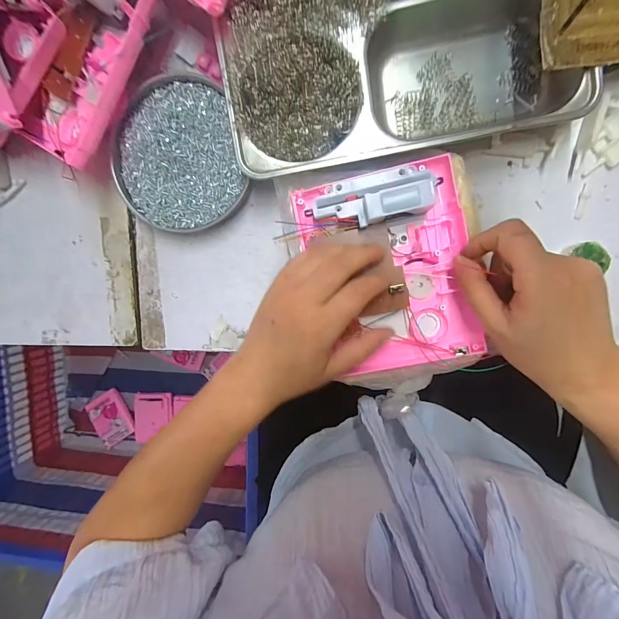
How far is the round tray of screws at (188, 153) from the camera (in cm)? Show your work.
Opposite edges: (180, 73), (180, 233)
True size ≈ 15.0 cm
Apparent size = 233 - 73 = 160 px
Focal length ≈ 330 px
Depth = focal length × true size / apparent size = 330 × 15.0 / 160 = 30.9 cm
